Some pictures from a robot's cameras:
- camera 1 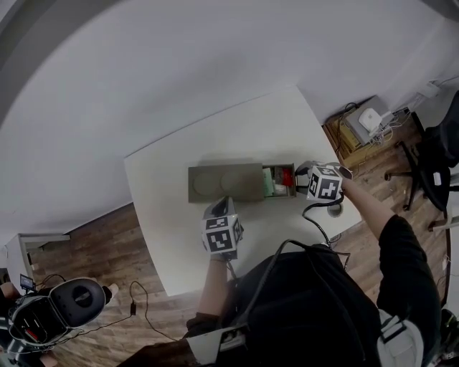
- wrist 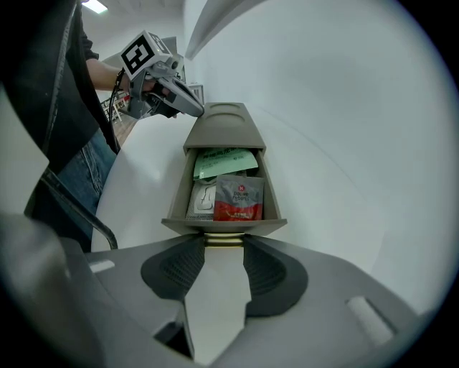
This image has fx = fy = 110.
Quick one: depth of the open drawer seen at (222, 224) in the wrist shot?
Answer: 9.9 cm
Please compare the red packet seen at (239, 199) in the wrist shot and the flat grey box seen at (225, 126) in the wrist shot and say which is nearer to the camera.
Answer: The red packet
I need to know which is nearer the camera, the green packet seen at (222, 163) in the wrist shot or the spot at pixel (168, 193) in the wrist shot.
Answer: The green packet seen at (222, 163) in the wrist shot
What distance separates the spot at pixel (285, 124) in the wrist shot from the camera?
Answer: 36.7 cm
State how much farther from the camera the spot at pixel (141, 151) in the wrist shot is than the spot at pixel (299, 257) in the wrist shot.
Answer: 20.2 cm
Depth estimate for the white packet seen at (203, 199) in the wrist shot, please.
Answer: 13.6 cm
